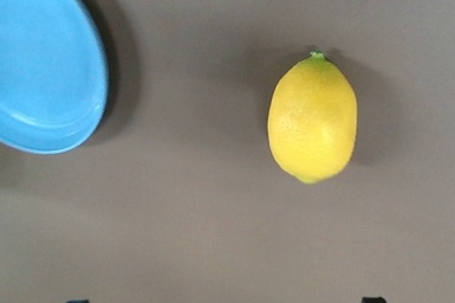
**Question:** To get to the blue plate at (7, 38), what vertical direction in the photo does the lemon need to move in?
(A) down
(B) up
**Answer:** B

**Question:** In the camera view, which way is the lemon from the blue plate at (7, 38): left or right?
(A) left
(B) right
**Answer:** B

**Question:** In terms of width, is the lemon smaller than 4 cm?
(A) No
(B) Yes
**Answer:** A

